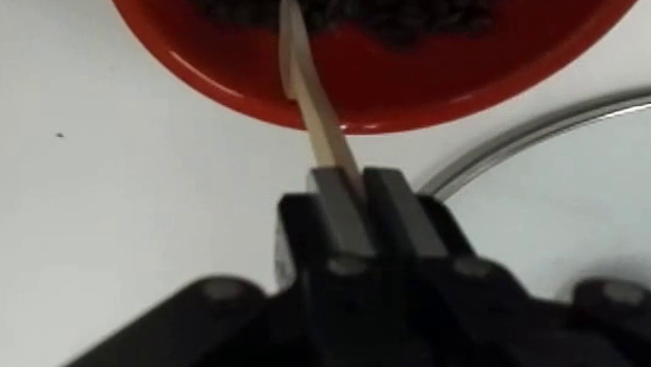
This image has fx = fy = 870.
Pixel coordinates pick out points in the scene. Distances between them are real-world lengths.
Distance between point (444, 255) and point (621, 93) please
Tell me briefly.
Approximately 24.6cm.
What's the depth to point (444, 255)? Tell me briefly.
The camera is 14.2cm from point (444, 255).
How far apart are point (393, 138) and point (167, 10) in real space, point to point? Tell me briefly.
Roughly 12.6cm in a straight line.
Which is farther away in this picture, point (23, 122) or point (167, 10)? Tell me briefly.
Point (23, 122).
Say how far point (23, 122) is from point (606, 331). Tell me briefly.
Somewhere around 28.1cm.
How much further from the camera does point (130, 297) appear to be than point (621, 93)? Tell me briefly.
Around 7.0cm deeper.
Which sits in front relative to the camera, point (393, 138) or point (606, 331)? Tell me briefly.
Going with point (606, 331).
